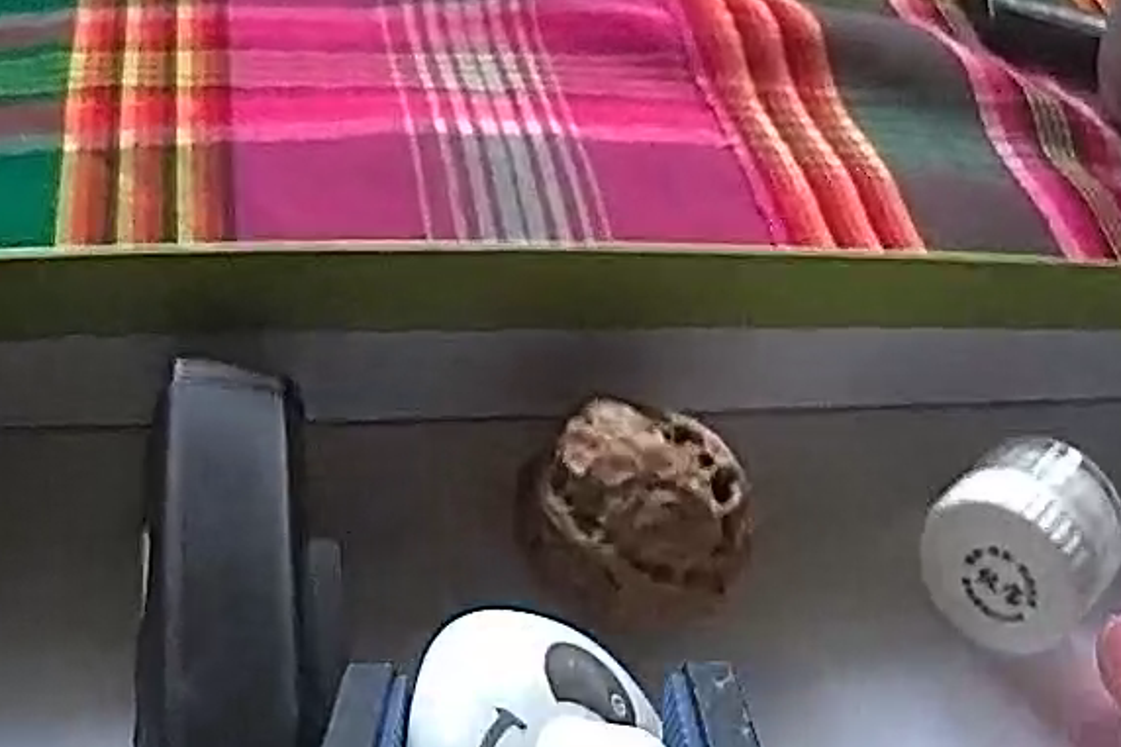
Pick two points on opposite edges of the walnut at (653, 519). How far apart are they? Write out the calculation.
Actual size ≈ 2.8 cm
Endpoints: (546, 445), (735, 575)
Size in the image = √((735 - 546)² + (575 - 445)²) = 229 px
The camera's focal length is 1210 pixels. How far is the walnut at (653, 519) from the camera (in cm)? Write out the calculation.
Depth = focal length × actual size / size in the image = 1210 × 2.8 / 229 = 14.8 cm
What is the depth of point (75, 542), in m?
0.151
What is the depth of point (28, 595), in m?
0.145
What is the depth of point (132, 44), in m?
0.217
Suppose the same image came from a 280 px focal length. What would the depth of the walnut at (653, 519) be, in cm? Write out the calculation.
Depth = focal length × actual size / size in the image = 280 × 2.8 / 229 = 3.4 cm
